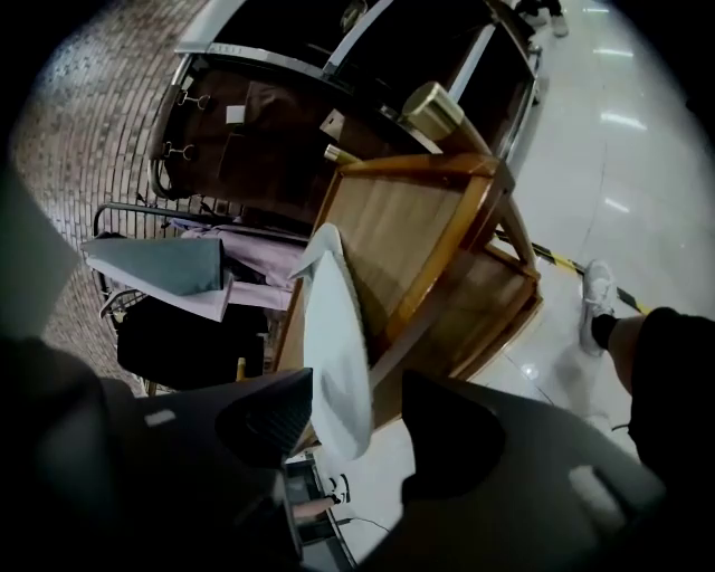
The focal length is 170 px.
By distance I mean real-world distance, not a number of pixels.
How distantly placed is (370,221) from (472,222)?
0.11m

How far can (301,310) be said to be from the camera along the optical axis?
361 mm

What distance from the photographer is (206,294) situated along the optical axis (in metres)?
0.31

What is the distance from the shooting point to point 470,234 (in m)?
0.07

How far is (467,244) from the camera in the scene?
2.69 inches

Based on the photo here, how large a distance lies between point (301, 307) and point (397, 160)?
1.087ft

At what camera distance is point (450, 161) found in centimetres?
7.0

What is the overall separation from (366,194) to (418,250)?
0.11 meters

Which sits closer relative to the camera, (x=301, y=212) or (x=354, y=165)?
(x=354, y=165)

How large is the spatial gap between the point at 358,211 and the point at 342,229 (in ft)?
0.14

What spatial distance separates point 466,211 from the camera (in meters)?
0.07

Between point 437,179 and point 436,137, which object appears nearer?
point 436,137

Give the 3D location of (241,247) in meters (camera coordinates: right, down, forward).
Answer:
(-0.303, -0.100, 0.381)

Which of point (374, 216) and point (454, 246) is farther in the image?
point (374, 216)

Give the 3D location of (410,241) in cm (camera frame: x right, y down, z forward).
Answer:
(3.5, -2.9, 10.8)

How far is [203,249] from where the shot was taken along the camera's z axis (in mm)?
281

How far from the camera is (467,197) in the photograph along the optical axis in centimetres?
6.6

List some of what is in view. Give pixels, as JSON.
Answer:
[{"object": "slipper", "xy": [335, 346]}]
